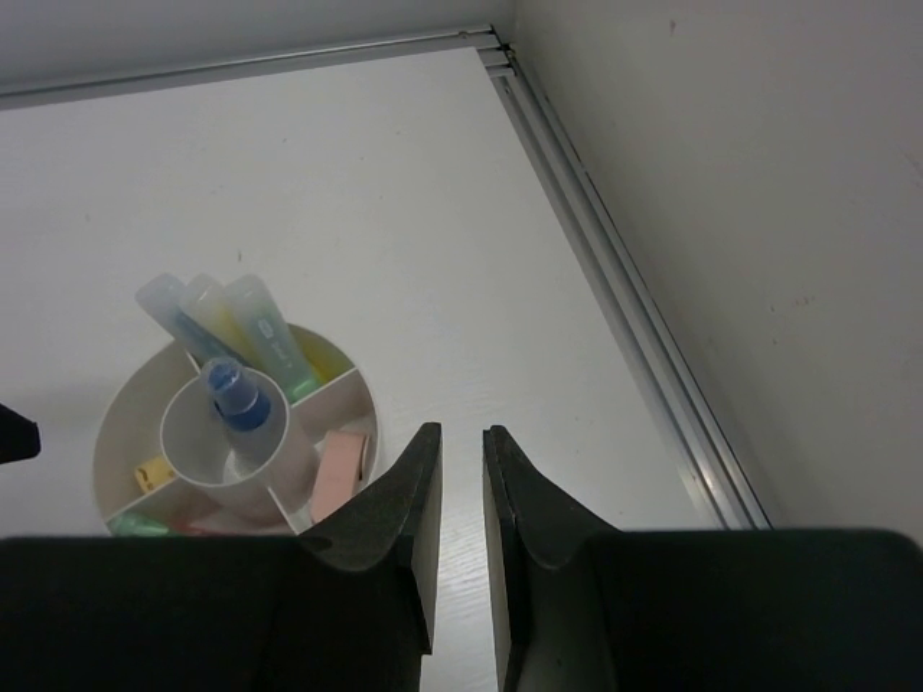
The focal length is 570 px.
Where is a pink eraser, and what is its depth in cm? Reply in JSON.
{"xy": [343, 447], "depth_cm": 33.2}
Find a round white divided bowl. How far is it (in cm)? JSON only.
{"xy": [180, 505], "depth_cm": 29.3}
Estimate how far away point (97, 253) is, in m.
0.45
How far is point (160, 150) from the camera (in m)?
0.50
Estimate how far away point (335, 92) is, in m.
0.55
